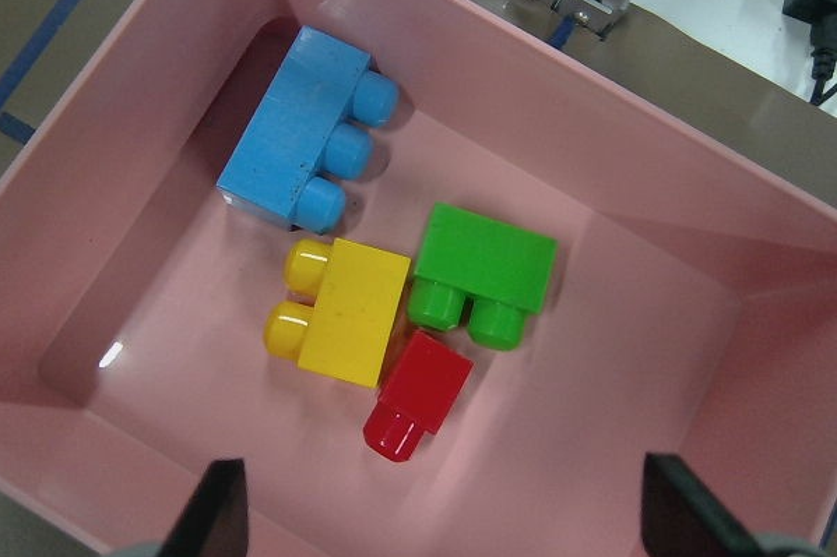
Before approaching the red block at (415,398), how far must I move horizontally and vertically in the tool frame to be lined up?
Move the gripper 0.1 inches left and 1.2 inches down.

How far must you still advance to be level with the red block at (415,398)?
Estimated 5.3 inches.

